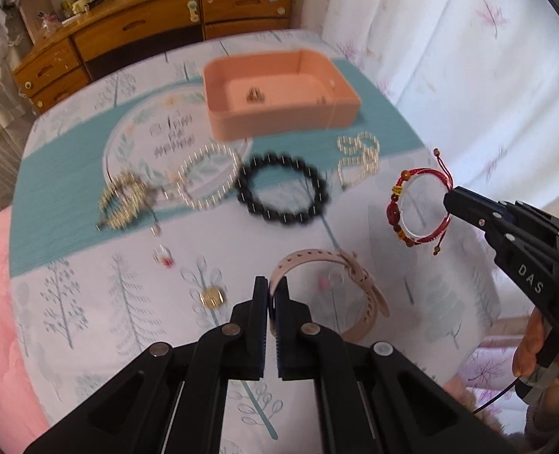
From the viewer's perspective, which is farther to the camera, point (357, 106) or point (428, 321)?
point (357, 106)

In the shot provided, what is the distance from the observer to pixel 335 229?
0.23 m

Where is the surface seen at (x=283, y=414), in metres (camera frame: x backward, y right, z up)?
(-0.166, 0.005, -0.174)

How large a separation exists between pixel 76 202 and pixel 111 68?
81.5 cm

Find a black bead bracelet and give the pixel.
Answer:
(282, 189)

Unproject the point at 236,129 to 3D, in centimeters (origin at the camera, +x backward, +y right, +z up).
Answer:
(-24.1, -4.7, 10.7)

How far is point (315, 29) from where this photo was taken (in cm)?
56.7

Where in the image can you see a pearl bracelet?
(207,178)

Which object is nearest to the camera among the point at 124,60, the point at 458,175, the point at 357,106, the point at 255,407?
the point at 255,407

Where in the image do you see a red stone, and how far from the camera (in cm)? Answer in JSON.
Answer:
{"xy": [162, 256], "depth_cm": 20.6}

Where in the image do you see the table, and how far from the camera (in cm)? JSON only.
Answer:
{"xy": [87, 323], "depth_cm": 17.0}

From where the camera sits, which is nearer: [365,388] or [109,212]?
[365,388]

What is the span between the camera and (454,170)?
384 millimetres

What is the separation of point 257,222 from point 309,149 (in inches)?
4.32

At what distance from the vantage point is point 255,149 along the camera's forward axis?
0.26 m

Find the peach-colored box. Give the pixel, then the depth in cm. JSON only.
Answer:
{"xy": [278, 121], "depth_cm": 24.6}

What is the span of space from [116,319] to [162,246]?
3.63 inches

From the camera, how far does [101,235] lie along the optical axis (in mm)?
204

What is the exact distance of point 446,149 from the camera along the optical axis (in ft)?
1.21

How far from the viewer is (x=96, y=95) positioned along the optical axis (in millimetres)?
279

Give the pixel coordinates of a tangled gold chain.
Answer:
[123, 201]

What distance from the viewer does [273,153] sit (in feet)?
0.80

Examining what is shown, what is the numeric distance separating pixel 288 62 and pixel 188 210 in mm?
263
